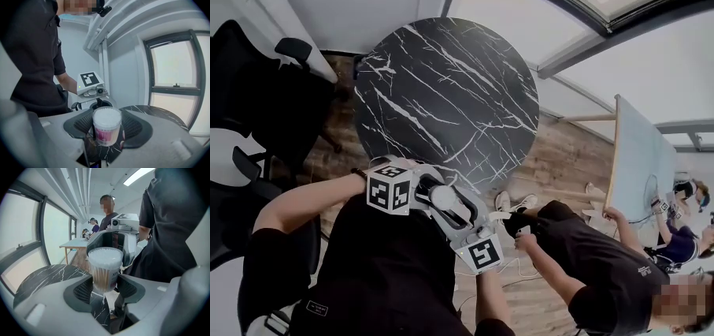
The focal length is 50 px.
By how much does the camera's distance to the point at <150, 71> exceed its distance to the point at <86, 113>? ~59.0 cm
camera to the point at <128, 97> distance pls ~84.8 cm
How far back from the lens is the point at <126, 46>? ~74.1 cm
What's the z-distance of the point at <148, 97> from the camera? ~72.5 cm
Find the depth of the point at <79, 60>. ~115.7 cm
